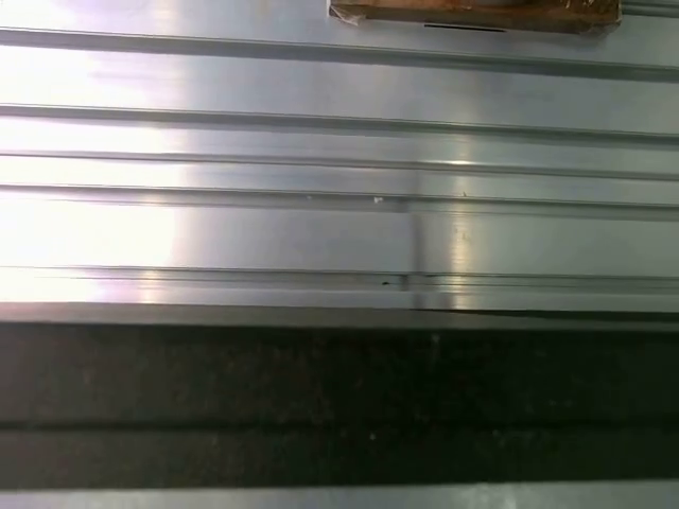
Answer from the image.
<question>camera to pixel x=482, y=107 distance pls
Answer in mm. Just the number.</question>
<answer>230</answer>
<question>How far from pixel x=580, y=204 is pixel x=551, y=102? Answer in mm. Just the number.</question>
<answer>60</answer>
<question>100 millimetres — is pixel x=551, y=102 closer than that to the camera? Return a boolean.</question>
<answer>False</answer>
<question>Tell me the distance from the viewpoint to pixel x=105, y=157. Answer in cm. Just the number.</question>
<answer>21.1</answer>
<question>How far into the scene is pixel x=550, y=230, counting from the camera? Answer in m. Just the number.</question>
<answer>0.234</answer>
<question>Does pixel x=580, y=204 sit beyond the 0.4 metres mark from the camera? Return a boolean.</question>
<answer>False</answer>
